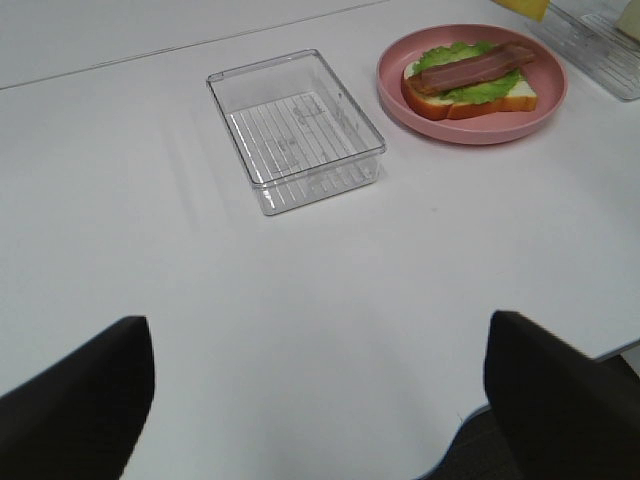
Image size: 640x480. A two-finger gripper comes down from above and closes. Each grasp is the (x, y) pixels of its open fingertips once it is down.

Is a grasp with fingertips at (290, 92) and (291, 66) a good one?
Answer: Yes

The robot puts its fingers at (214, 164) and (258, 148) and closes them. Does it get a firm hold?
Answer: Yes

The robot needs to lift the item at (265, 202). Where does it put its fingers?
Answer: [[328, 125], [367, 112]]

